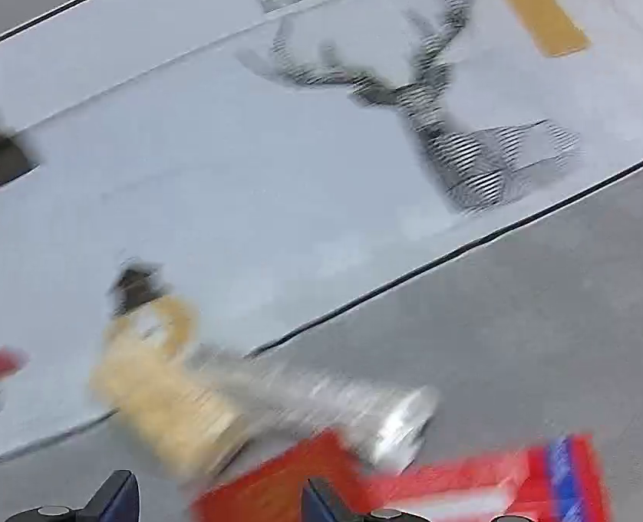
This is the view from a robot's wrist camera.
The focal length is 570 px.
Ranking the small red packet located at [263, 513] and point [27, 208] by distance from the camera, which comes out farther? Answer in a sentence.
The more distant is point [27, 208].

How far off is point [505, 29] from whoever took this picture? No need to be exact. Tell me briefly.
Approximately 42 cm.

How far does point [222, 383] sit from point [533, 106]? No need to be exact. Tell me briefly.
Roughly 30 cm in a straight line.

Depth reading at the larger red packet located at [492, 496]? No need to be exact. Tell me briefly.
20 cm.

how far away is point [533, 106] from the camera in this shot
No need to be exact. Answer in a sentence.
I'd say 40 cm.

